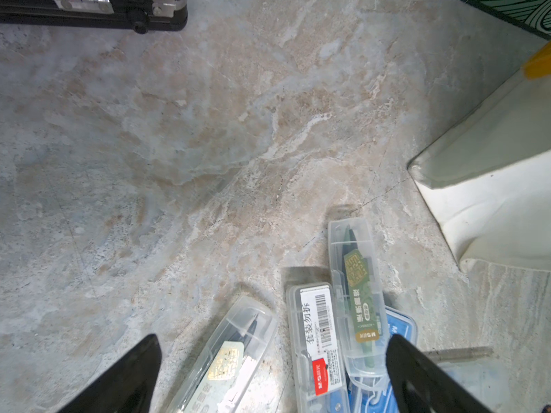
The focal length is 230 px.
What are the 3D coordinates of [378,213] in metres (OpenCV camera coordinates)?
(0.115, 0.008, 0.259)

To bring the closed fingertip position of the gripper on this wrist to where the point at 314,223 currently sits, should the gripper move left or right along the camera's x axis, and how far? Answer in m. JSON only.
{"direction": "right", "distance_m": 0.040}

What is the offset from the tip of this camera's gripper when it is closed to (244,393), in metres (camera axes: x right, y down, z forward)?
(-0.025, 0.096, 0.098)

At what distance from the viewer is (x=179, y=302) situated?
184 millimetres

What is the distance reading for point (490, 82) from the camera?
1.146 feet

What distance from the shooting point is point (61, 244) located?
0.164m

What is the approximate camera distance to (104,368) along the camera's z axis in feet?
0.535

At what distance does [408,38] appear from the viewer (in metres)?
0.302

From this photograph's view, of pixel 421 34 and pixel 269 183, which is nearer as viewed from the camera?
pixel 269 183

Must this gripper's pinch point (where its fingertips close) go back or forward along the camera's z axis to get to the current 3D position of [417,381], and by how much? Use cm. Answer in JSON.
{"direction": "back", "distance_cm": 2.1}

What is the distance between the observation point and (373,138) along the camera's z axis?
267 millimetres

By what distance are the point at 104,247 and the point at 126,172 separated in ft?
0.183

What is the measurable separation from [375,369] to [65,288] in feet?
0.826

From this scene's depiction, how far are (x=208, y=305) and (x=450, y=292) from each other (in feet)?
0.928

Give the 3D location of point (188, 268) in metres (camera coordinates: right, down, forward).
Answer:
(-0.072, 0.048, 0.189)

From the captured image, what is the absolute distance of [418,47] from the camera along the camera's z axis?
1.006ft

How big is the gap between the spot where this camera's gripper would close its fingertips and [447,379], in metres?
0.058

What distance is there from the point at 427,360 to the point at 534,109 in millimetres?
268

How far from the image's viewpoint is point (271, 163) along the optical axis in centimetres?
22.4

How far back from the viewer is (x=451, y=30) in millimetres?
332

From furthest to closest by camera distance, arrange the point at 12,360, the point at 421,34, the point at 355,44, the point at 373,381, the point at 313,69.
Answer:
the point at 421,34 > the point at 355,44 > the point at 313,69 > the point at 373,381 > the point at 12,360

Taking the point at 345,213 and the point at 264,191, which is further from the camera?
the point at 345,213

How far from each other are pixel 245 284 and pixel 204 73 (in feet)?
0.594

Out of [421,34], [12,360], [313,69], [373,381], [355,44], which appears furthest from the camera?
[421,34]

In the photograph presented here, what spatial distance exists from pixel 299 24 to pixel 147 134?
191mm

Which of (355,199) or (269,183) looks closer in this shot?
(269,183)

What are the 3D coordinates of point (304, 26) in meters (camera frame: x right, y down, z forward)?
(0.032, -0.181, 0.253)
